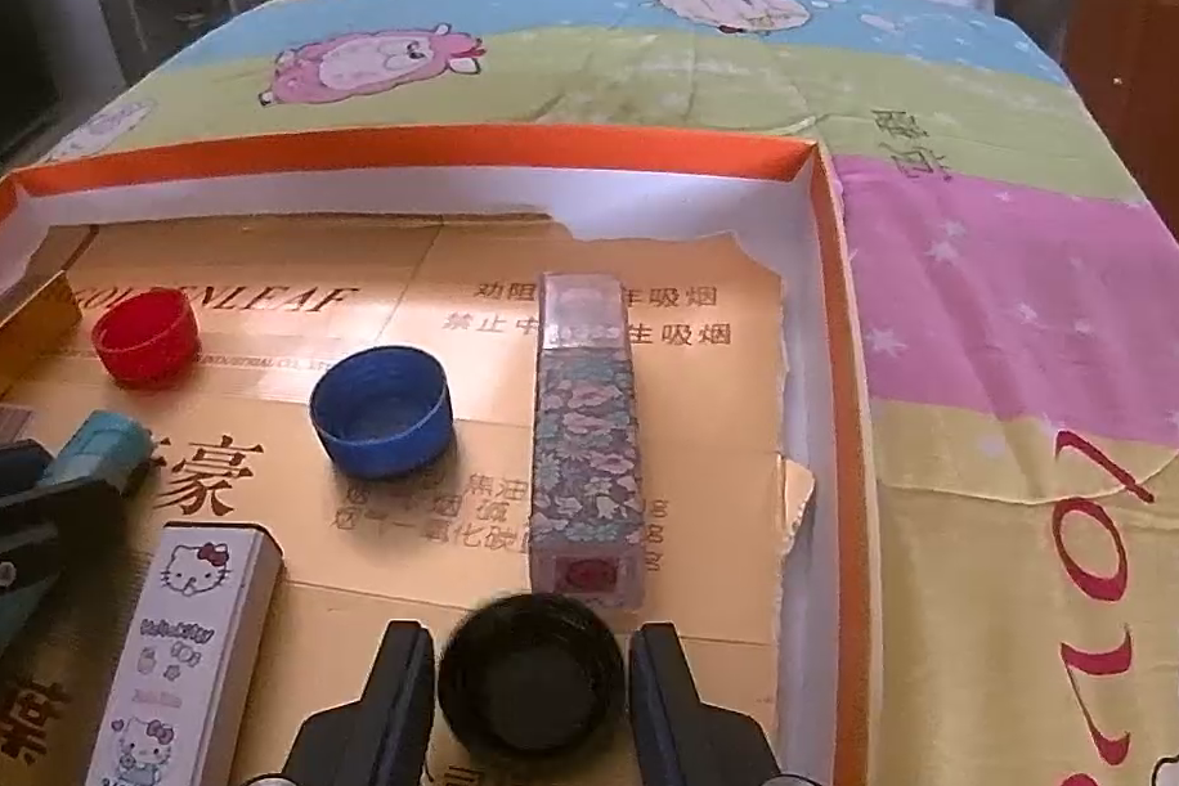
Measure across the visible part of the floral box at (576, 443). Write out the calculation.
Physical size ≈ 1.9 cm
Endpoints: (533, 443), (639, 443)
Apparent size = 639 - 533 = 106 px
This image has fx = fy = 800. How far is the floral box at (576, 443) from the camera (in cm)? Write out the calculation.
Distance = focal length × physical size / apparent size = 800 × 1.9 / 106 = 14.3 cm
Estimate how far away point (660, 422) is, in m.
0.172
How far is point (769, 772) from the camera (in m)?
0.085
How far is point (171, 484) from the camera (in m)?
0.174
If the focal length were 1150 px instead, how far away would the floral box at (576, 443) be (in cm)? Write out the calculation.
Distance = focal length × physical size / apparent size = 1150 × 1.9 / 106 = 20.6 cm
